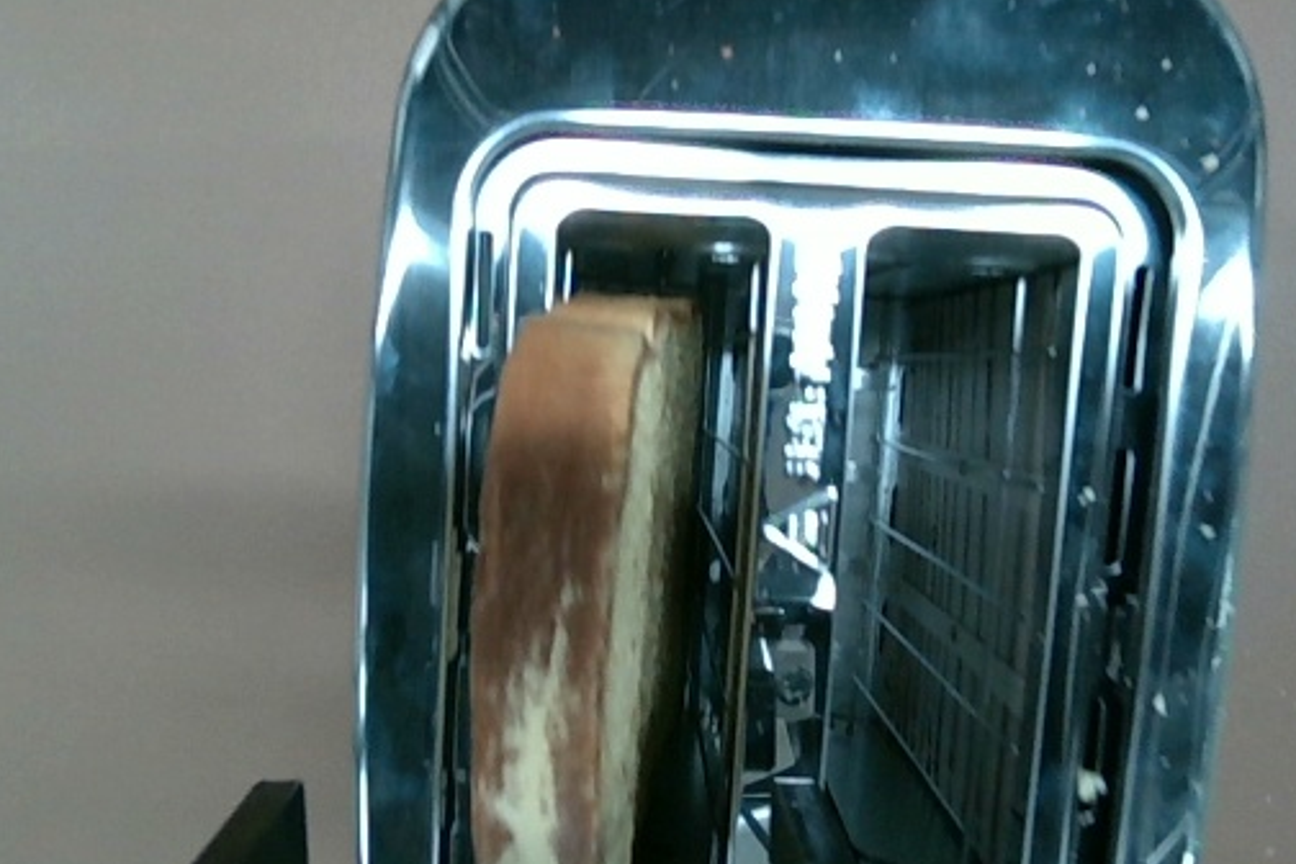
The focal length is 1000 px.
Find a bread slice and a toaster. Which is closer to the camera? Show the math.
Bread slice: pixel (587, 474), depth: about 12.8 cm
Toaster: pixel (932, 140), depth: about 16.2 cm
Comparison: 12.8 < 16.2
Closer: bread slice
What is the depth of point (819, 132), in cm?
16.3
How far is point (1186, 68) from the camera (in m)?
0.161
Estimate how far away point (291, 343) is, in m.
0.356
